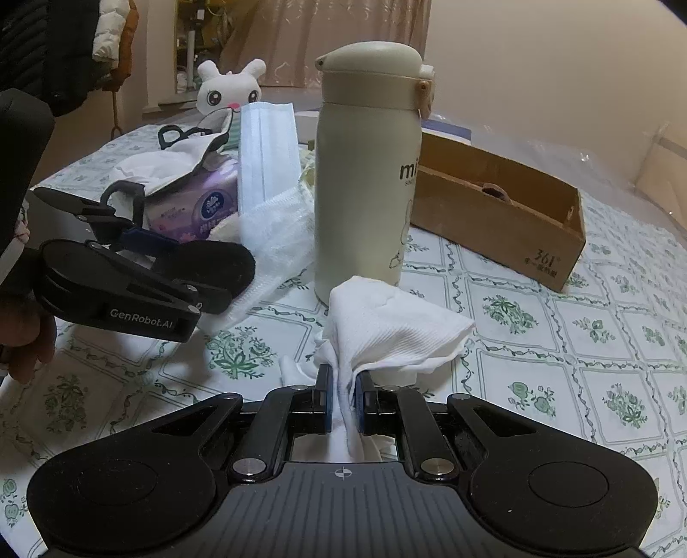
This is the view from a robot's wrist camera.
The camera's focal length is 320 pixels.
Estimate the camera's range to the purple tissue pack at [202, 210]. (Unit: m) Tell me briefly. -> Around 0.267 metres.
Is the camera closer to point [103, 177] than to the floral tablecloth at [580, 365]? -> no
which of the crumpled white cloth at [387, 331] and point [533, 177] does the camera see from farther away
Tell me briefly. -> Point [533, 177] is deeper.
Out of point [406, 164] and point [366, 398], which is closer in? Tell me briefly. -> The nearer one is point [366, 398].
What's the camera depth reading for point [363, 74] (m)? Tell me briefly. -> Maybe 0.140 metres.
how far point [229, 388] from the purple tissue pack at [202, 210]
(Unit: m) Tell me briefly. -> 0.173 metres
